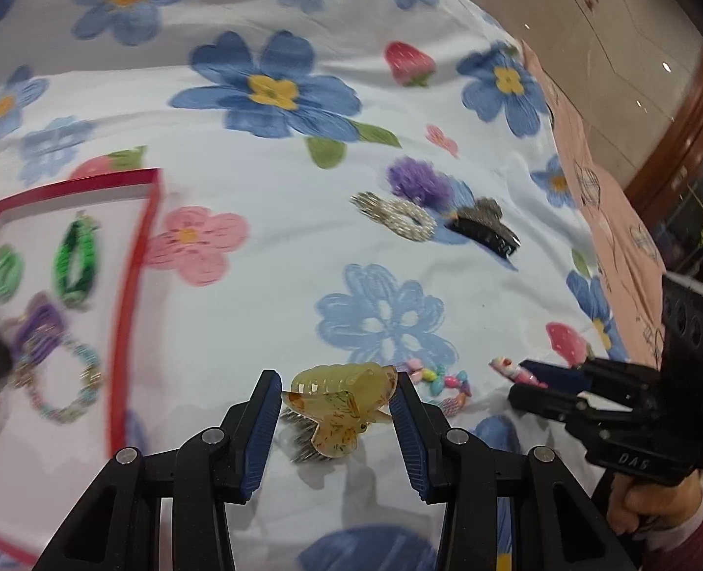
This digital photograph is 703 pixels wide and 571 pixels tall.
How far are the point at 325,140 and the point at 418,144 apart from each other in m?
0.195

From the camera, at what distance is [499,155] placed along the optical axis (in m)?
0.547

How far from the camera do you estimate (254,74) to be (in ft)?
1.171

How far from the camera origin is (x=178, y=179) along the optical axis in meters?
0.233

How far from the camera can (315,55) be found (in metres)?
0.399

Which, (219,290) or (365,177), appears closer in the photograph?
(219,290)

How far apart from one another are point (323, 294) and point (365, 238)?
2.93 inches

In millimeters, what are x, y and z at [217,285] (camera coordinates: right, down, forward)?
(-91, 0, 191)

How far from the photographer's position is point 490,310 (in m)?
0.273

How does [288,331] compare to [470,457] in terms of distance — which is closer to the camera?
[470,457]

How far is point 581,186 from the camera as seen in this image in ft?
2.639

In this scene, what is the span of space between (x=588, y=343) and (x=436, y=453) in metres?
0.388

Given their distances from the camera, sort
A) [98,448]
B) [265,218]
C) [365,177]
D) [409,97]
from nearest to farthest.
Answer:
[98,448]
[265,218]
[365,177]
[409,97]

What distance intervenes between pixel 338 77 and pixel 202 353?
19.34 inches

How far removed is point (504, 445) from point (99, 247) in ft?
1.071

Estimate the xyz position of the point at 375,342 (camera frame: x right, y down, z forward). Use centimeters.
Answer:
(1.7, 4.0, 20.9)

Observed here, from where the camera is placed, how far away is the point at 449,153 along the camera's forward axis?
1.620 feet

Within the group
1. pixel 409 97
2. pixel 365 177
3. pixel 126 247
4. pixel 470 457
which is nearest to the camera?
pixel 470 457

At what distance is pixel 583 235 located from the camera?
48.0cm

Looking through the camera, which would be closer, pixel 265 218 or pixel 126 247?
pixel 126 247

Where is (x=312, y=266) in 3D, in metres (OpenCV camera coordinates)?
(-0.029, -0.014, 0.228)

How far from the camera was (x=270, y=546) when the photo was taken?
0.106 metres

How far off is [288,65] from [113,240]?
38.9cm
